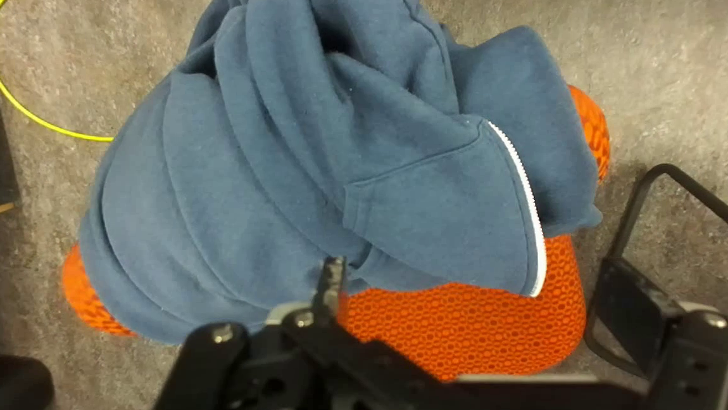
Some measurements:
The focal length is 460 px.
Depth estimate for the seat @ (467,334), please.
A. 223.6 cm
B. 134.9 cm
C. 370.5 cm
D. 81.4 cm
D
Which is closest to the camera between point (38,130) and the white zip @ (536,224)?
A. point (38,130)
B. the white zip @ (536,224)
B
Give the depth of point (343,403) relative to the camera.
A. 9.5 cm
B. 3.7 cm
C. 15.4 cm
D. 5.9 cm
A
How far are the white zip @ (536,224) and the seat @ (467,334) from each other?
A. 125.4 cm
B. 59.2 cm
B
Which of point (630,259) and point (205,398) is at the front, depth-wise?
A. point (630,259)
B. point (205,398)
B
